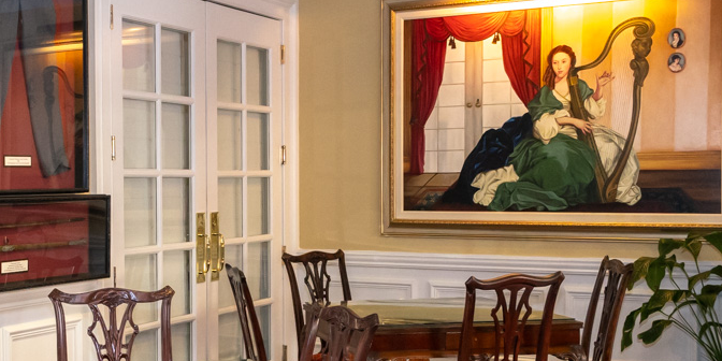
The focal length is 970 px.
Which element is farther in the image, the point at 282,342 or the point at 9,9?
the point at 282,342

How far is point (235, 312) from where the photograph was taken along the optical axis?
5689 millimetres

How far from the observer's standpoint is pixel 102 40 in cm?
455

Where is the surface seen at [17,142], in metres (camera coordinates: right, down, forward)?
(-1.44, -0.16, 4.04)

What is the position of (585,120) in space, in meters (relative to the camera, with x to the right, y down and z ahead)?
(1.23, -0.33, 5.39)

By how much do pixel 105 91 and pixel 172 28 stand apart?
0.68 m

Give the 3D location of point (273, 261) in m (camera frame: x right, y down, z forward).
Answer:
(-0.54, 0.50, 6.03)

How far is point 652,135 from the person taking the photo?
5237 mm

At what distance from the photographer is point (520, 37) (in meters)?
5.53

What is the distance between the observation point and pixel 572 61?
17.7ft

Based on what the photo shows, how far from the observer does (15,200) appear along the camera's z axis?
3947mm

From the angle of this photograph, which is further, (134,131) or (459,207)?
(459,207)

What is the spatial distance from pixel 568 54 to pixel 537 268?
120 centimetres

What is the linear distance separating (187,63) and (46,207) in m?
1.38

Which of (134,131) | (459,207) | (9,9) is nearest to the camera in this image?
(9,9)

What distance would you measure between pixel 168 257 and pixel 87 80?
112 centimetres

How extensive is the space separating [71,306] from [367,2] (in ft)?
8.81

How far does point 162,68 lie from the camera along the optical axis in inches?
199

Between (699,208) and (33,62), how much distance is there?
3.39 metres

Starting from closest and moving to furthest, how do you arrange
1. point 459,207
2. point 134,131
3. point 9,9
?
1. point 9,9
2. point 134,131
3. point 459,207

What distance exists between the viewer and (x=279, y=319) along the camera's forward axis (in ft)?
19.8

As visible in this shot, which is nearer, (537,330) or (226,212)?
(537,330)

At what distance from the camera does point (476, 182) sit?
5.69 meters
